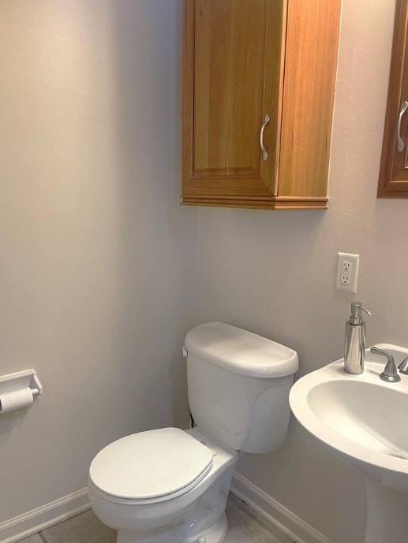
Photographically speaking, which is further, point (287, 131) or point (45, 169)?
point (45, 169)

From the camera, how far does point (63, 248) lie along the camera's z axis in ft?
5.26

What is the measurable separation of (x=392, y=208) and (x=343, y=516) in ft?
3.43

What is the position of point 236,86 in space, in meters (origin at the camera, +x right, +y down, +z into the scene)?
(0.10, -0.58, 1.39)

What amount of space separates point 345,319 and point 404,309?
0.20 m

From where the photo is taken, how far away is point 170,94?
1778mm

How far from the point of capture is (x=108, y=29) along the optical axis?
1576 millimetres

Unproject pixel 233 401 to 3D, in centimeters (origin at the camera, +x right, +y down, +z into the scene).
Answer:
(10, 47, 155)

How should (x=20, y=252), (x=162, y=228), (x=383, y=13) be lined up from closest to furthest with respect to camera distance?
(x=383, y=13), (x=20, y=252), (x=162, y=228)

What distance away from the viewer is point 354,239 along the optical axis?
1374mm

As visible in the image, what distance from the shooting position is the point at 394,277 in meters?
1.29

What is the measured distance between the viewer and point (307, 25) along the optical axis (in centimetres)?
126

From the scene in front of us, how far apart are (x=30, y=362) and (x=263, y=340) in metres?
0.87

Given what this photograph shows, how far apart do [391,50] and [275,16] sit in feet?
1.09

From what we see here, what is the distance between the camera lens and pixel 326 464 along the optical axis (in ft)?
5.00

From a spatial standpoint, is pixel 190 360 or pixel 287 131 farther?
pixel 190 360

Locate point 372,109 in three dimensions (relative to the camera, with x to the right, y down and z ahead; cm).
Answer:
(49, -47, 128)

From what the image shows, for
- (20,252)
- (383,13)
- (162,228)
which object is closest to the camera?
(383,13)

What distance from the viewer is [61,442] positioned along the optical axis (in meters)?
1.71

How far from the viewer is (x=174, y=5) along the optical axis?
1.73 meters

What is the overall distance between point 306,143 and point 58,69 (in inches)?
34.2

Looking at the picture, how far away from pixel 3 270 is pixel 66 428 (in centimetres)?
69

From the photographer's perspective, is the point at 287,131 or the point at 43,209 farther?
the point at 43,209
